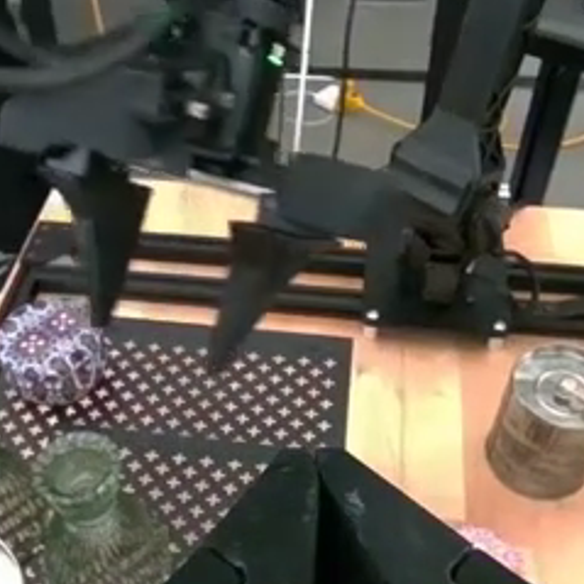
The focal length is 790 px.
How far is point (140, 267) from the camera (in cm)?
75.1
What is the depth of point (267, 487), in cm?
8.9
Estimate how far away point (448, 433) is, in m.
0.618
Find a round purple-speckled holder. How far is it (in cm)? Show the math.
Pixel: (50, 348)
Edge pixels: (51, 301), (51, 404)
Apparent span = 404 − 301 = 103 px
Actual span ≈ 6.1 cm
Distance from the camera = focal length × actual span / apparent span = 790 × 6.1 / 103 = 46.8 cm
